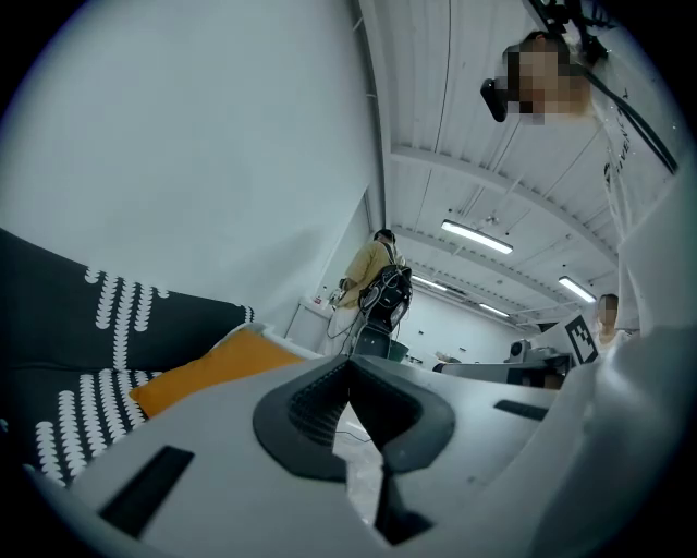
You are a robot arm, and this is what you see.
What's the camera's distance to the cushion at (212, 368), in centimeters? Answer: 35.2
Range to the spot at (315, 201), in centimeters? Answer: 115.6
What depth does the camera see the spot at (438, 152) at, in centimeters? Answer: 154.9
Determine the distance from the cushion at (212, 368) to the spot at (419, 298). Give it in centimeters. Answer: 573.3
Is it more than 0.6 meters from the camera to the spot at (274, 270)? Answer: yes
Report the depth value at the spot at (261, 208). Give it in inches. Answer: 30.1
